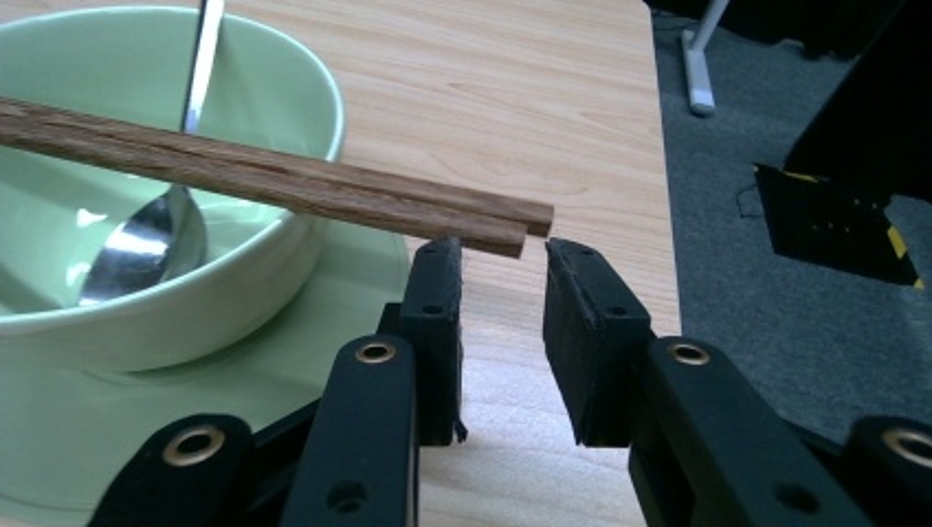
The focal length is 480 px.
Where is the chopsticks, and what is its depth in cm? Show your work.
Position in the image: (273, 183)
Opposite edges: (267, 203), (277, 151)
Apparent span = √((277 − 267)² + (203 − 151)²) = 53 px
Actual span ≈ 1.1 cm
Depth = focal length × actual span ÷ apparent span = 480 × 1.1 ÷ 53 = 10.0 cm
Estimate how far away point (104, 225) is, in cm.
17.1
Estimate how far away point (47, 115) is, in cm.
10.9
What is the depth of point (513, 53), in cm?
29.6
